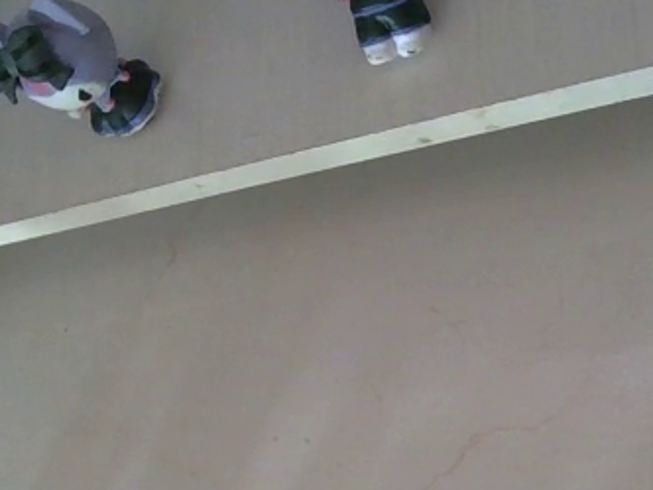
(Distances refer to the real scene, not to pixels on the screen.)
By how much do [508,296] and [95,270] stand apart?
7.93 inches

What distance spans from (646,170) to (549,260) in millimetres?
46

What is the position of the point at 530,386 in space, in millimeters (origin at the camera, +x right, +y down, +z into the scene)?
(71, 49, 262)

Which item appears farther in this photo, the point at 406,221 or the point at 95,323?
the point at 95,323

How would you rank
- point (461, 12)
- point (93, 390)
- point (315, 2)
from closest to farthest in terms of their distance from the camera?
point (461, 12), point (315, 2), point (93, 390)

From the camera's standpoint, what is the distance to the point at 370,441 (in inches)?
11.15

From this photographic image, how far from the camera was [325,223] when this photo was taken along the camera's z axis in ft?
1.062

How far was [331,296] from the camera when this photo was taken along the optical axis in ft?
1.022

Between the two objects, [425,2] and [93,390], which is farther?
[93,390]

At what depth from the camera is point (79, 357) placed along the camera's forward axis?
1.196ft

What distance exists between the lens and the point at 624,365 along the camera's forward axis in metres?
0.249

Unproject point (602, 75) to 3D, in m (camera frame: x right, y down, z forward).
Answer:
(0.078, -0.048, 0.216)

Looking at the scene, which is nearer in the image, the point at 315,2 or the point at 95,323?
the point at 315,2

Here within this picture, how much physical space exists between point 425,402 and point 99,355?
0.161m

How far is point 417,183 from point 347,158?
0.059 metres

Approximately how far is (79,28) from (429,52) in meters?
0.109

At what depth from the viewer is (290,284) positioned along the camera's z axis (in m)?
0.322

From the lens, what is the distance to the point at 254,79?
27.6cm

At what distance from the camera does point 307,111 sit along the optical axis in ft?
0.857

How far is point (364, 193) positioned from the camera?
319mm

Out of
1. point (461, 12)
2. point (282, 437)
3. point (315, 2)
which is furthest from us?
point (282, 437)

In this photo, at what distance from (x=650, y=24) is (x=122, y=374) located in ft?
0.837

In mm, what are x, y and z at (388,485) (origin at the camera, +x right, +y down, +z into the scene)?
(23, 87, 274)
